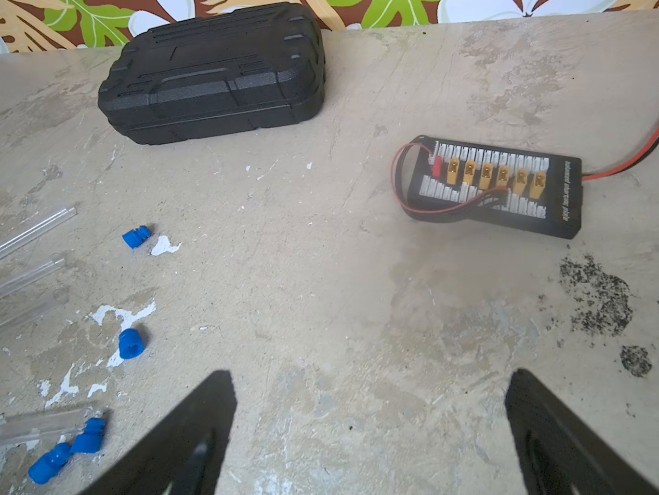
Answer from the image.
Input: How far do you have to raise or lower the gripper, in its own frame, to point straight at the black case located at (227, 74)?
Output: The gripper's vertical error to the black case located at (227, 74), expressed in its own frame, is 5.0cm up.
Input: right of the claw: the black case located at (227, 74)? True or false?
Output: False.
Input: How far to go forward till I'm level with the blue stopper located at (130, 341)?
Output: The forward offset of the blue stopper located at (130, 341) from the gripper's fingertips along the gripper's pointing direction is 12.9cm.
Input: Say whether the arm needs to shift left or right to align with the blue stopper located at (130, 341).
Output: Relative to the gripper, the blue stopper located at (130, 341) is on the left.
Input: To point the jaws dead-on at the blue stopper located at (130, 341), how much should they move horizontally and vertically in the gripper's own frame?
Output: In gripper coordinates, pointing the fingers straight at the blue stopper located at (130, 341) calls for a shift of 19.8cm to the left and 12.6cm down.
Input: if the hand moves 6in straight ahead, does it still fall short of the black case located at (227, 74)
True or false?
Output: True.
